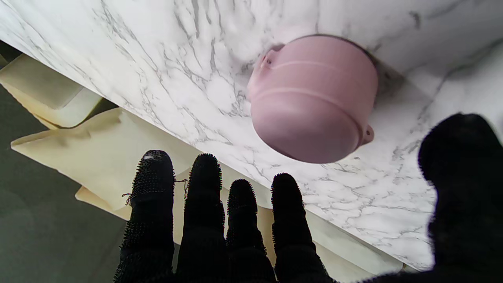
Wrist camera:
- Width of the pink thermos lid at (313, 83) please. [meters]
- 0.06 m
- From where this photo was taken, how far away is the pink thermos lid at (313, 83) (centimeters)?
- 10 cm
